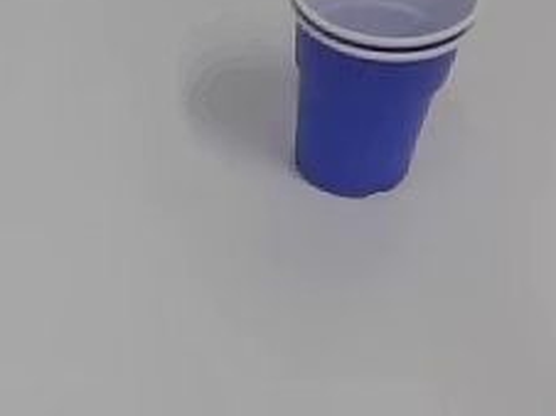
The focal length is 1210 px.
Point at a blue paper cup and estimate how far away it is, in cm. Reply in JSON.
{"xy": [385, 8], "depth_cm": 51.3}
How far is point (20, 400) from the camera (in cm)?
45.1
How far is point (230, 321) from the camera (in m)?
0.48
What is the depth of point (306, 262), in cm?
49.9
